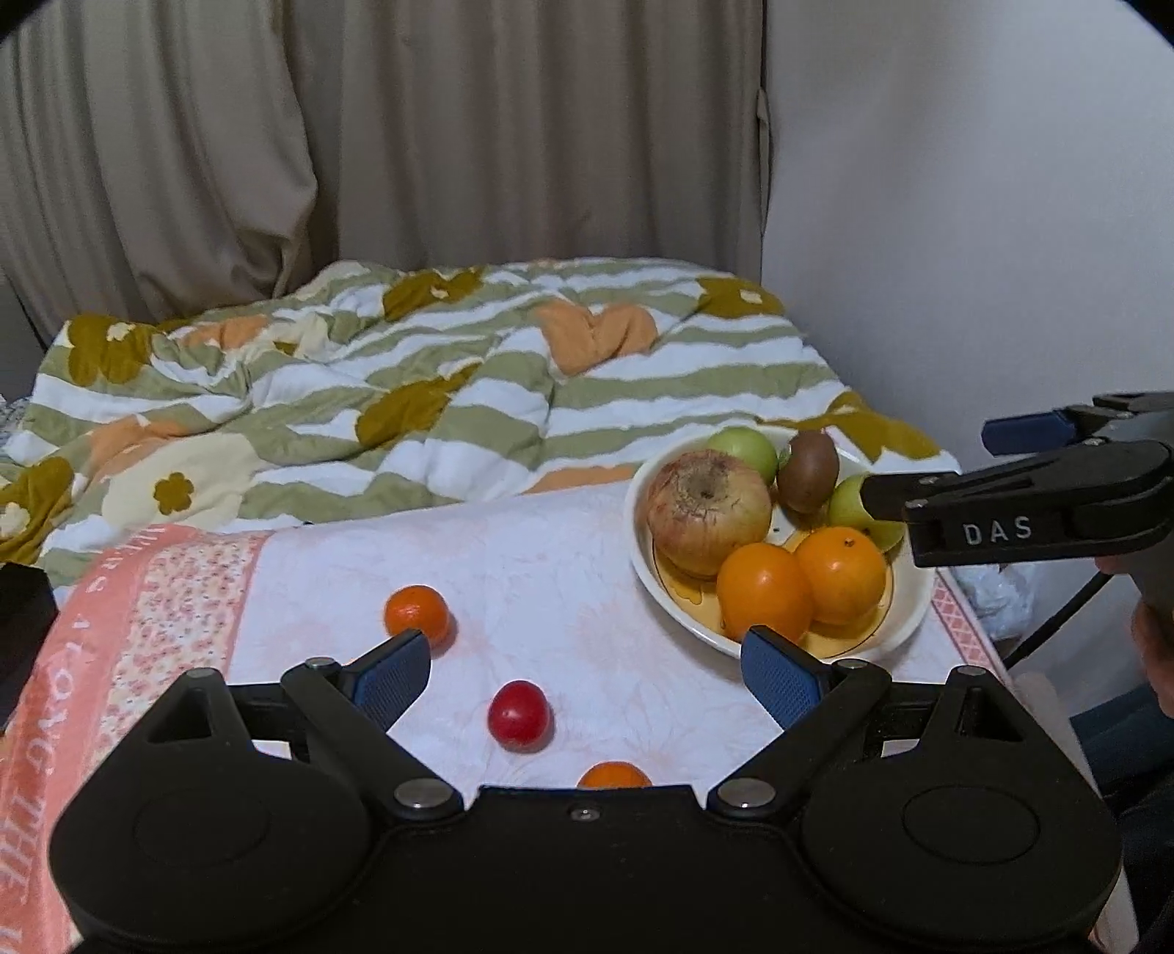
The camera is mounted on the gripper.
Q: Which side of the image would the brown kiwi move toward on its way to the red cherry tomato at column 519, row 716, the left or the right?
A: left
Q: Which horizontal direction should the cream bowl at column 914, row 613 be moved so that it is in the centre of the image, not off to one side?
A: left
Q: I need the cream bowl at column 914, row 613 at the big apple. Do I move it left or right in the picture?
A: left
Q: Does the red cherry tomato at column 519, row 716 span more than 10 mm in width? Return a boolean.
A: true
Q: When the big apple is moved to the red cherry tomato at column 519, row 716, is the motion up or down in the image?
A: down
Q: Vertically in the frame, which direction is the brown kiwi from the red cherry tomato at column 519, row 716: down or up?
A: up
